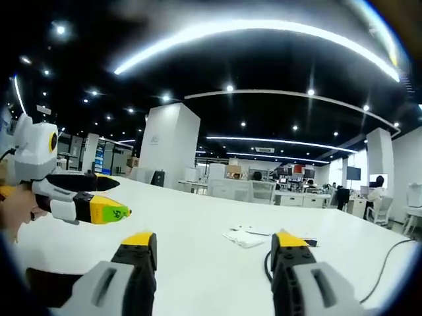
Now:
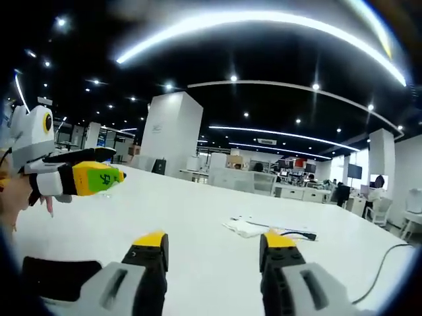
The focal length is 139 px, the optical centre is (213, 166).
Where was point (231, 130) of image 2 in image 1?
[229, 140]
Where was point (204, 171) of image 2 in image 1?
[202, 182]
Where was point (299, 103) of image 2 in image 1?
[295, 110]
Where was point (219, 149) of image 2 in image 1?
[217, 159]
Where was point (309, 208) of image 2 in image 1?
[309, 214]
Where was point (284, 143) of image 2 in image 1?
[282, 151]
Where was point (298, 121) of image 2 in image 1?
[295, 128]
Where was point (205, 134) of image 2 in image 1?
[203, 145]
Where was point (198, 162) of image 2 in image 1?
[196, 173]
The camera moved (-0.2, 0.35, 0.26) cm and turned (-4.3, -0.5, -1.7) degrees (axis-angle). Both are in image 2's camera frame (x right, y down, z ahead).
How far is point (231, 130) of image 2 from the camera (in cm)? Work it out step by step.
Match in image 1: (229, 140)
Lens distortion: small
With the camera's turn undone = (229, 140) rotated by (4.3, 0.5, 1.7) degrees = (231, 130)
Disparity in x = 231 − 231 = 0 px, too small to triangulate
Estimated depth ≈ 494.4 cm
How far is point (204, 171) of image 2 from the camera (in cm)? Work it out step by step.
Match in image 1: (202, 182)
Lens distortion: small
With the camera's turn undone = (202, 182) rotated by (4.3, 0.5, 1.7) degrees = (203, 171)
Disparity in x = 203 − 204 = -1 px, too small to triangulate
Estimated depth ≈ 257.9 cm
